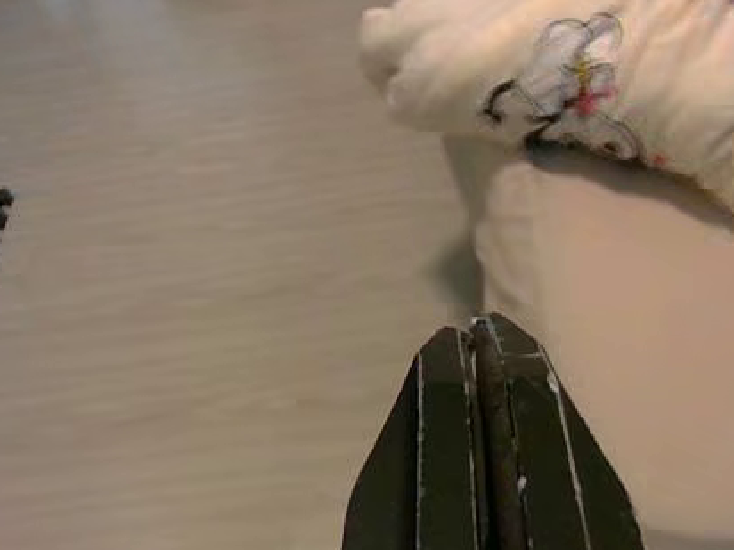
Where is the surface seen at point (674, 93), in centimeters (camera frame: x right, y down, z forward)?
(21.4, -12.7, 49.4)

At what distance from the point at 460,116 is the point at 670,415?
293mm

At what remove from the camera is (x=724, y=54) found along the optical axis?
480 millimetres

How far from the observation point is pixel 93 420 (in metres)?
1.001

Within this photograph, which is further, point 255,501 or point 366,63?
point 255,501

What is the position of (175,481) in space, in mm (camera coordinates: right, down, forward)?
(-236, 257, 929)

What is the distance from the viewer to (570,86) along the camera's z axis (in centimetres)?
53.0

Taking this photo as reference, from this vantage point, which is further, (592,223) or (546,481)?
(592,223)

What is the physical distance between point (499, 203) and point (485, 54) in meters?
0.129

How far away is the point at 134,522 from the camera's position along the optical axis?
0.910 metres

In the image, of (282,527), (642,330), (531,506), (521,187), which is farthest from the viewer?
(282,527)

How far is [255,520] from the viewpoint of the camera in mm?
885

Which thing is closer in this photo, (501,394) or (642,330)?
(501,394)

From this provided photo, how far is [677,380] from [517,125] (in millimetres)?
236

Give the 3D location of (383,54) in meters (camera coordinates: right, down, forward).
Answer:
(0.016, -0.199, 0.659)

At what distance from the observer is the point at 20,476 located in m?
0.971

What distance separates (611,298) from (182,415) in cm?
64.8

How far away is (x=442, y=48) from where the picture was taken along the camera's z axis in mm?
591

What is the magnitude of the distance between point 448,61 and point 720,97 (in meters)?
0.212

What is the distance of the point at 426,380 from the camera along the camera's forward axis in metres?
0.086

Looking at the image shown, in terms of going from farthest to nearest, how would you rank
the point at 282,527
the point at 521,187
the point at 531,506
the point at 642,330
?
1. the point at 282,527
2. the point at 521,187
3. the point at 642,330
4. the point at 531,506

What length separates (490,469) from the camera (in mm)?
76

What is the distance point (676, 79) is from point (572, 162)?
4.85 inches
